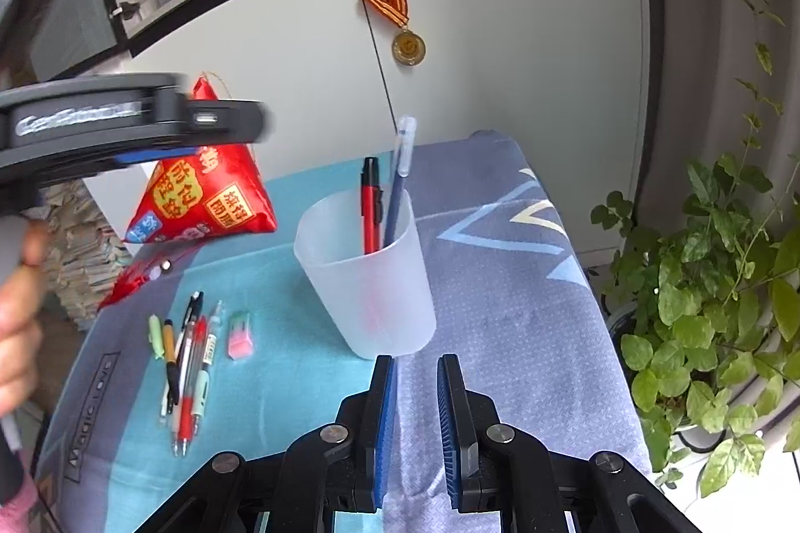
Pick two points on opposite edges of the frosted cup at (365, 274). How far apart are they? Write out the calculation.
True span ≈ 6.3 cm
Edges: (312, 286), (423, 262)
Apparent span = √((423 − 312)² + (286 − 262)²) = 114 px
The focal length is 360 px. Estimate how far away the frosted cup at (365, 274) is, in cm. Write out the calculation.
Depth = focal length × true span ÷ apparent span = 360 × 6.3 ÷ 114 = 19.9 cm
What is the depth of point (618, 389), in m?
0.187
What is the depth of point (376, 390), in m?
0.096
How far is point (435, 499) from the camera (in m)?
0.164
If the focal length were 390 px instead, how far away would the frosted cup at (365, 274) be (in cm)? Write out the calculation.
Depth = focal length × true span ÷ apparent span = 390 × 6.3 ÷ 114 = 21.6 cm
